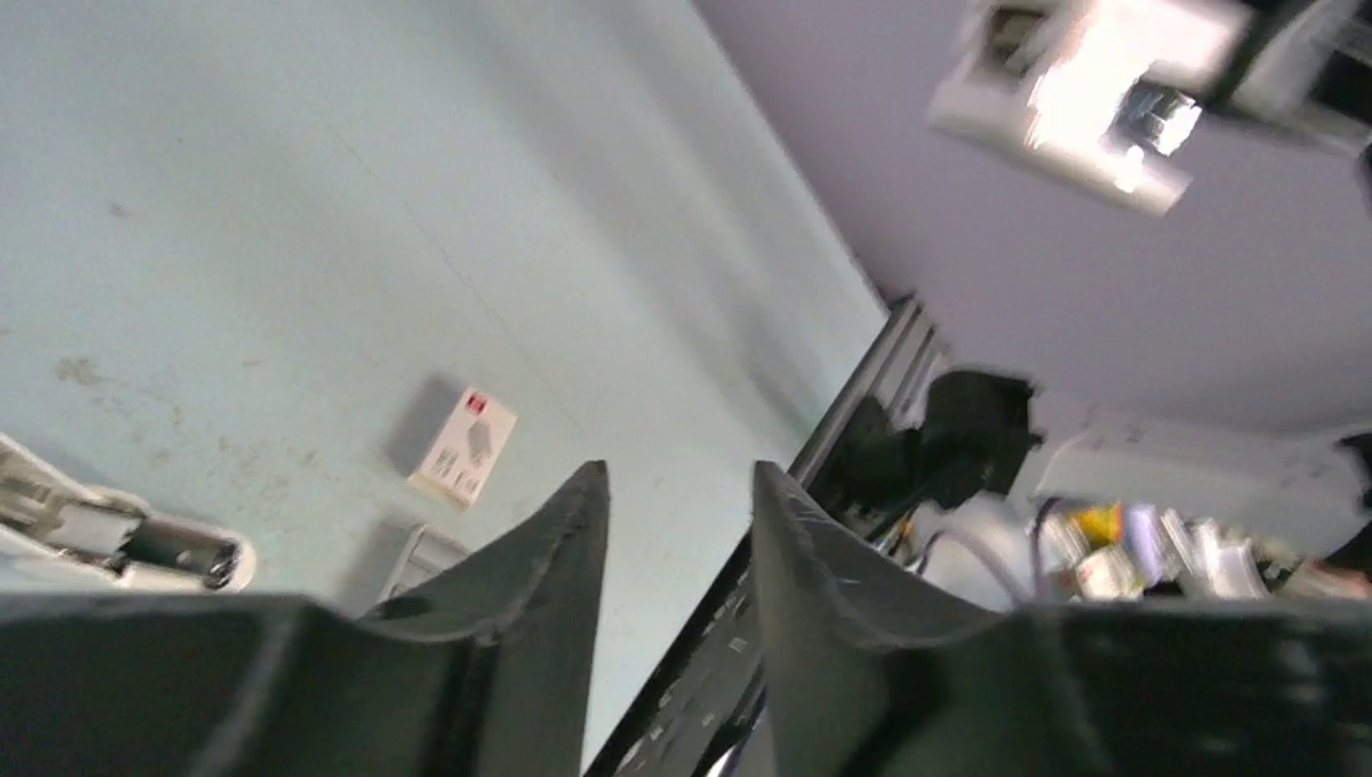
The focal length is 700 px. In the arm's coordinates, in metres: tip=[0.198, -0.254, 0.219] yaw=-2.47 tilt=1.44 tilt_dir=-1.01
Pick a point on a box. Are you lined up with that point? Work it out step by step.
Box: at (465, 452)
Where the gripper would land if lowered vertically: (342, 621)
Error right in the picture: about 0.032 m
Error up in the picture: about 0.079 m
Picture right, in the arm's axes = (cos(yaw), sin(yaw)) = (cos(-2.47), sin(-2.47)) = (-0.783, -0.622)
Picture up, in the arm's axes = (-sin(yaw), cos(yaw)) = (0.622, -0.783)
Move = error right * picture right + error up * picture up = 0.032 * (-0.783, -0.622) + 0.079 * (0.622, -0.783) = (0.024, -0.082) m
Goal = tip + move = (0.198, -0.254) + (0.024, -0.082) = (0.222, -0.336) m
Distance to move = sqrt(0.024^2 + (-0.082)^2) = 0.085 m
Lined up (within 0.02 m)? 0.085 >= 0.02, so no
